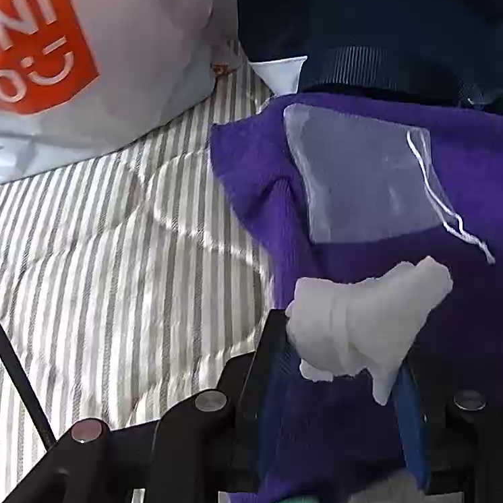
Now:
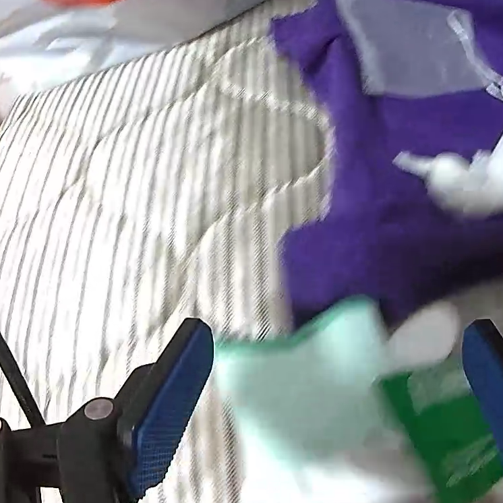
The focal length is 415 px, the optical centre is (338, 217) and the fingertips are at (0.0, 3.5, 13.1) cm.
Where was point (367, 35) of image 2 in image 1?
[316, 169]
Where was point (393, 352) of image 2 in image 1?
out of view
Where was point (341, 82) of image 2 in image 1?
[284, 225]
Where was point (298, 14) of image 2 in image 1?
[242, 122]
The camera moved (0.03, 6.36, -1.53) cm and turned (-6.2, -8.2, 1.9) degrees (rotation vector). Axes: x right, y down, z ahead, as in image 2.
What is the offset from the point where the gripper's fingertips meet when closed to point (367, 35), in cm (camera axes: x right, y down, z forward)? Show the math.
In image 1: (316, 169)
Lens distortion: too large to triangulate
Depth by eye: about 24.4 cm
Right of the camera: about 1.9 cm
Down from the camera: about -11.5 cm
Offset = (right, down, depth) - fingertips = (1.9, -11.5, 24.4) - (0.0, 3.5, 13.1) = (1.9, -15.0, 11.3) cm
Between the fingers? no
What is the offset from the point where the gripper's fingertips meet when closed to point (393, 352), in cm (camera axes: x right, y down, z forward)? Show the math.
In image 1: out of view, so can't triangulate
Depth by eye: about 15.4 cm
Right of the camera: about 2.1 cm
Down from the camera: about 5.3 cm
Offset = (right, down, depth) - fingertips = (2.1, 5.3, 15.4) - (0.0, 3.5, 13.1) = (2.1, 1.8, 2.3) cm
Between the fingers? no
